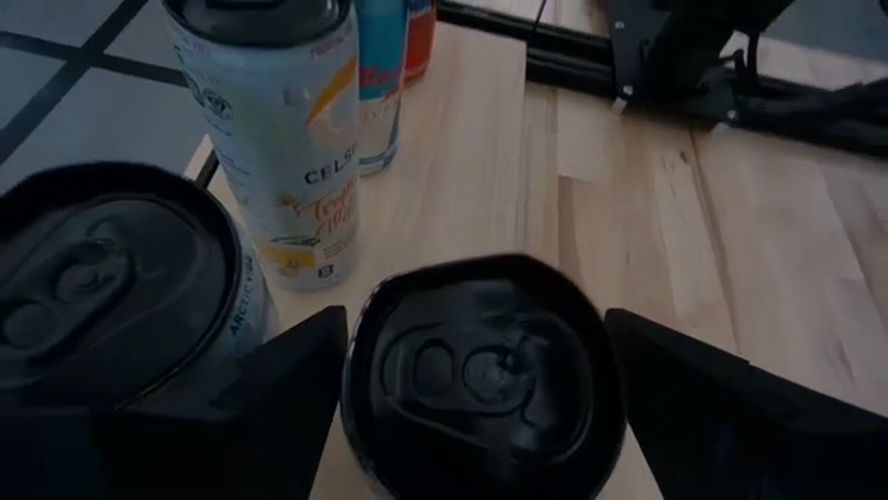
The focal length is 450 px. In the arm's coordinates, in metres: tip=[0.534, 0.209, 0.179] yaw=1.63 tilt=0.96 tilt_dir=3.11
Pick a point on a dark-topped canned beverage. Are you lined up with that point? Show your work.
Dark-topped canned beverage: at (479, 375)
Going straight down, the gripper lands at: (488, 333)
Offset right in the picture ≈ -0.004 m
Offset up in the picture ≈ -0.015 m
Picture right, in the arm's axes = (cos(yaw), sin(yaw)) = (cos(1.63), sin(1.63)) = (-0.059, 0.998)
Picture up, in the arm's axes = (-sin(yaw), cos(yaw)) = (-0.998, -0.059)
Move = offset right * picture right + offset up * picture up = -0.004 * (-0.059, 0.998) + (-0.015) * (-0.998, -0.059) = (0.015, -0.003) m
Target = tip + move = (0.534, 0.209) + (0.015, -0.003) = (0.549, 0.206) m
Length of the move = sqrt(0.015^2 + (-0.003)^2) = 0.015 m
Lined up (within 0.02 m)? 0.015 < 0.02, so yes
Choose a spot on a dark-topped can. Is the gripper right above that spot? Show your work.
Dark-topped can: at (97, 279)
Going straight down, the gripper lands at: (488, 333)
Offset right in the picture ≈ -0.075 m
Offset up in the picture ≈ -0.005 m (as if seen from straight overhead; perspective puts the point's pixel above the landing spot)
Picture right, in the arm's axes = (cos(yaw), sin(yaw)) = (cos(1.63), sin(1.63)) = (-0.059, 0.998)
Picture up, in the arm's axes = (-sin(yaw), cos(yaw)) = (-0.998, -0.059)
Move = offset right * picture right + offset up * picture up = -0.075 * (-0.059, 0.998) + (-0.005) * (-0.998, -0.059) = (0.009, -0.075) m
Target = tip + move = (0.534, 0.209) + (0.009, -0.075) = (0.543, 0.134) m
Length of the move = sqrt(0.009^2 + (-0.075)^2) = 0.076 m
Lined up (within 0.02 m)? 0.076 >= 0.02, so no
